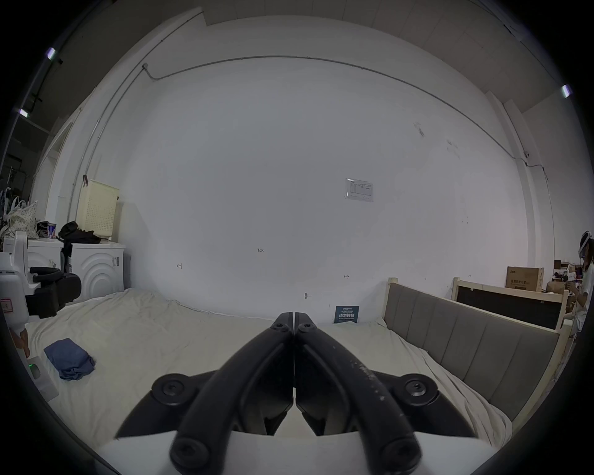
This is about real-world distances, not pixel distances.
> How far are the spot at pixel [401, 294] and the spot at pixel [405, 189] from each other?
My estimate is 0.855 metres.
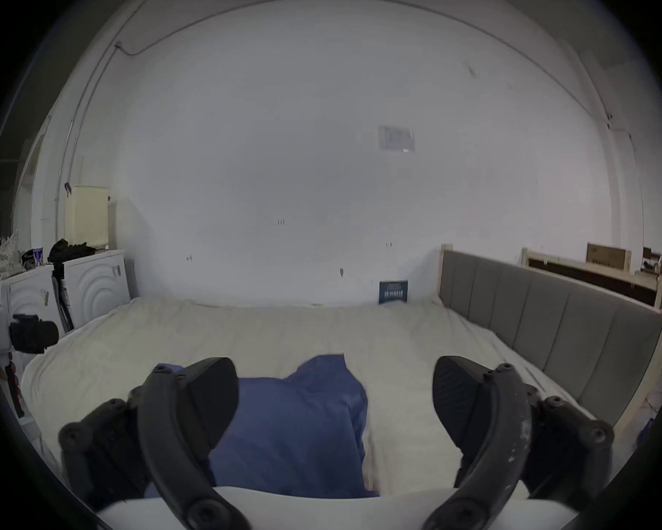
> How far are the spot at pixel [278, 114] and the spot at pixel [351, 162] from each other?
My estimate is 0.546 metres.
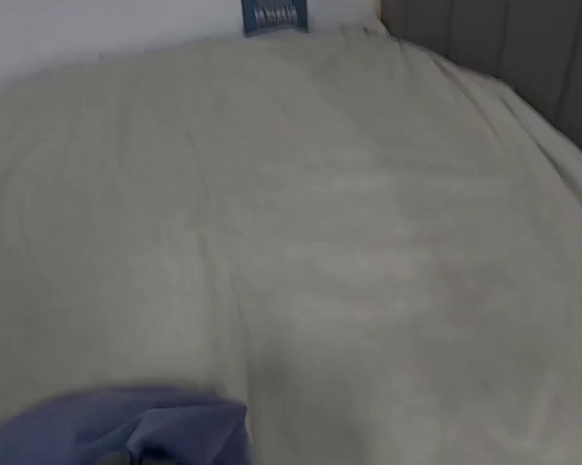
> How far are the spot at pixel [371, 187] and the spot at pixel [252, 1] from each other?
My estimate is 0.795 metres.
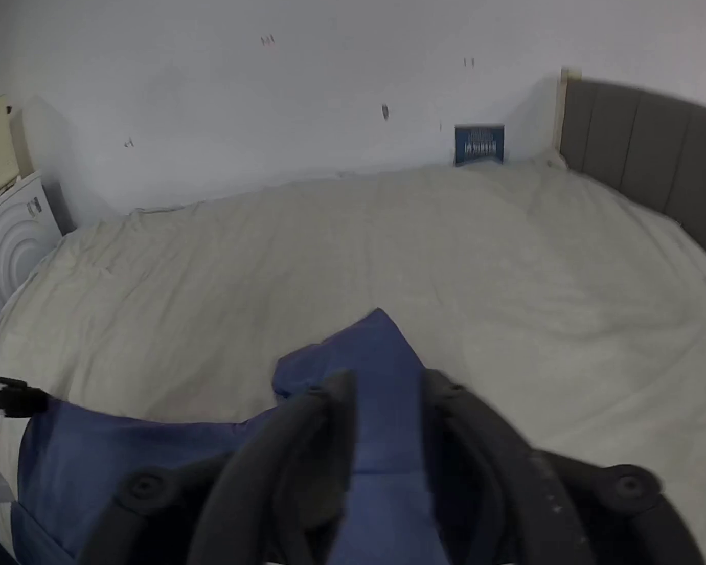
> How far are the spot at pixel [456, 65] and the spot at pixel [472, 206] from each other?
My estimate is 0.506 metres.
